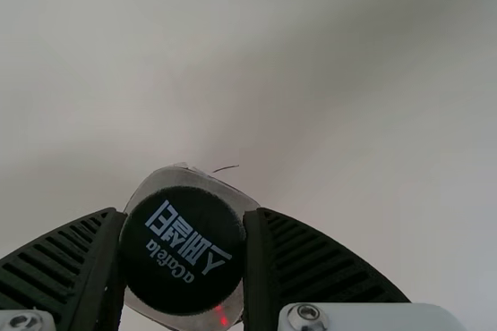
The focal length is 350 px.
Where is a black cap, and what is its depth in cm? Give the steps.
Position in the image: (181, 245)
Opposite edges: (177, 314), (185, 187)
Span in pixels = sqrt((185 - 177)^2 + (314 - 187)^2) = 127 px
Physical span ≈ 3.9 cm
Depth = focal length * physical span / span in pixels = 350 * 3.9 / 127 = 10.7 cm
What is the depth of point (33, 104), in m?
0.31
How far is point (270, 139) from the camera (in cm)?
30.2
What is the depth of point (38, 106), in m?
0.31
